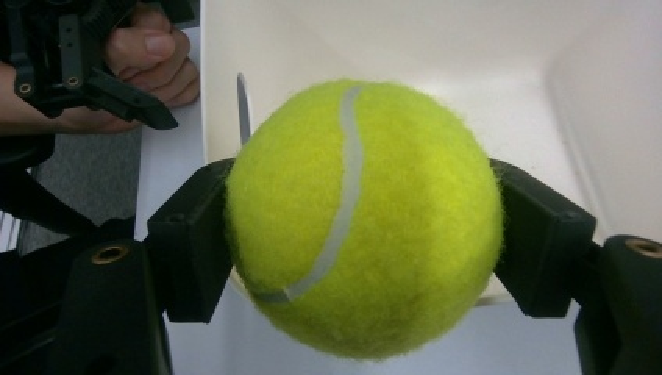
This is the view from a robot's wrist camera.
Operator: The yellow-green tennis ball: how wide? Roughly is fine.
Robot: ~6cm
